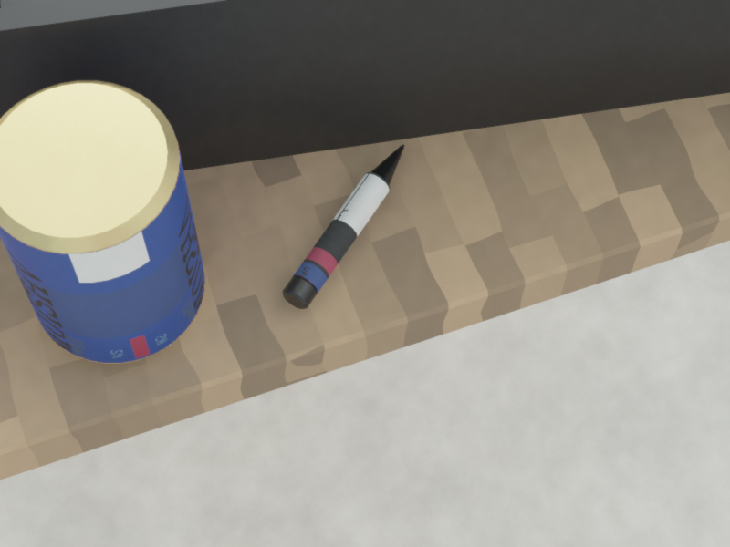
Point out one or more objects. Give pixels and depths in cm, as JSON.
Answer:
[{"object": "can", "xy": [99, 220], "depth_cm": 53.5}]

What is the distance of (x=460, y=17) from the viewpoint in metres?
0.602

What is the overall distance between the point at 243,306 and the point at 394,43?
0.428 feet

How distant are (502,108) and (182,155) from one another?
0.474ft

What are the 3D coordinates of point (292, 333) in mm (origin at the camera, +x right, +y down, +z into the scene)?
(-31, 26, 636)

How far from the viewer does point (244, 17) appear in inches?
22.76

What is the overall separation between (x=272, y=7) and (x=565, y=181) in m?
0.169

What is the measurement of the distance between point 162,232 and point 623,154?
0.761 feet

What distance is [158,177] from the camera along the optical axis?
543mm

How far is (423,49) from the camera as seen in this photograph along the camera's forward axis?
61.8 centimetres

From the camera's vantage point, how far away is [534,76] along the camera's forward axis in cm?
65.1

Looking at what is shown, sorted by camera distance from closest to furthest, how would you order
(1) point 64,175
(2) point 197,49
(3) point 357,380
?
(1) point 64,175 < (2) point 197,49 < (3) point 357,380

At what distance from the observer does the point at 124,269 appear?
1.817 feet

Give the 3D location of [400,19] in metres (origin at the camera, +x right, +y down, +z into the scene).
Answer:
(0.014, -0.102, 0.596)

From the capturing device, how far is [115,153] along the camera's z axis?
1.797 feet

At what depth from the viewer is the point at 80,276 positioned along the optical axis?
0.551 metres

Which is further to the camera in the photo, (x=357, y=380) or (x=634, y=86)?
(x=357, y=380)

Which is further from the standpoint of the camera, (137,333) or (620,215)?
(620,215)
